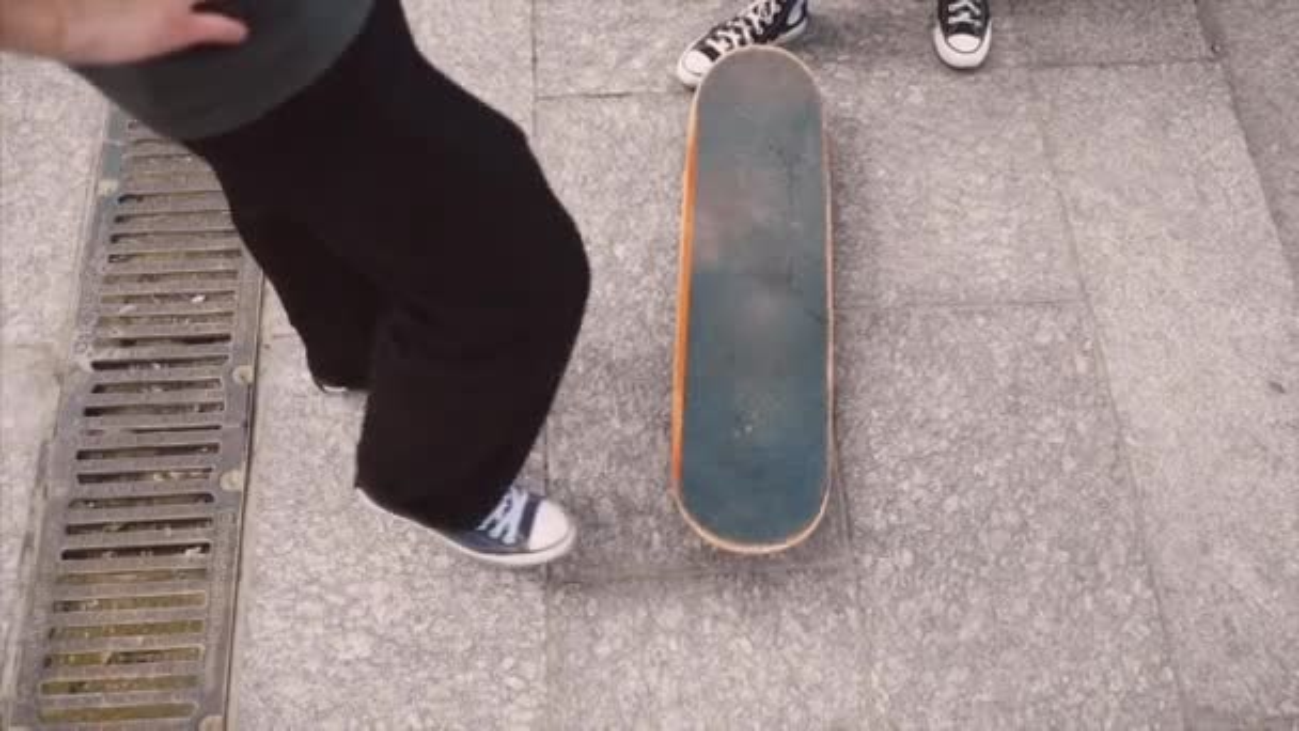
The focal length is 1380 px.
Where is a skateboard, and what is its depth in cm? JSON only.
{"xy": [753, 308], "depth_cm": 207.7}
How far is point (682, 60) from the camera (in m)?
2.356
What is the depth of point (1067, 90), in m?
2.372
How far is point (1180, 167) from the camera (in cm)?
230.1
